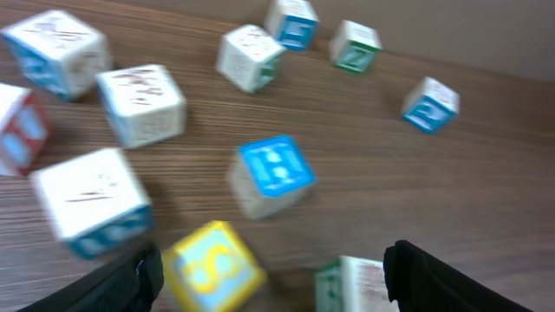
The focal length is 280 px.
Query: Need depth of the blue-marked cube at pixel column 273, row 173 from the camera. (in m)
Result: 0.138
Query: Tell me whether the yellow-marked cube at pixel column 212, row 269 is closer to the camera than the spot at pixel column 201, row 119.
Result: yes
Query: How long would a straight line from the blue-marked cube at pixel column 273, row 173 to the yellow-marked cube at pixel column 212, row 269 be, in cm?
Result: 5.2
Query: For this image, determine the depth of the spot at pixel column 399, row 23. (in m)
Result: 0.290
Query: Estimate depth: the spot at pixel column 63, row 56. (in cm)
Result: 13.7
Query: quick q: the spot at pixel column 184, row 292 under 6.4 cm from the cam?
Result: no
